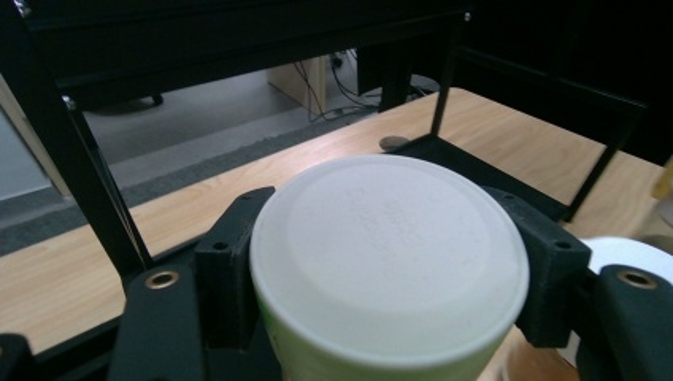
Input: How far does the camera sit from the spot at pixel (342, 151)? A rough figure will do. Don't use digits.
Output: Four hundred eighty-four millimetres.
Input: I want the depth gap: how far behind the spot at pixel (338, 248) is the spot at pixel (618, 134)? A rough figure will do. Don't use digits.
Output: Two hundred twenty-four millimetres.
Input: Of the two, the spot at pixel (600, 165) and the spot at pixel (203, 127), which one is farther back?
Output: The spot at pixel (203, 127).
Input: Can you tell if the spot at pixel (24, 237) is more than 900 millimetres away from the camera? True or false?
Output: True.
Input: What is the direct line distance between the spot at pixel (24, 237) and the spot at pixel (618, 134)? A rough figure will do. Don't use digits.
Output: One thousand six hundred forty-one millimetres.
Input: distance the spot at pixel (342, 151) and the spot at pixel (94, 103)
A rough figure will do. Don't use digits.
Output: Three hundred thirty-three millimetres.
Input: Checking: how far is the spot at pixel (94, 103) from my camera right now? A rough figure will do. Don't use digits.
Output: One hundred eighty millimetres.
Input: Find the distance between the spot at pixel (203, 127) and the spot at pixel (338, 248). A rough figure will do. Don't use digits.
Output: One thousand nine hundred fifty-eight millimetres.
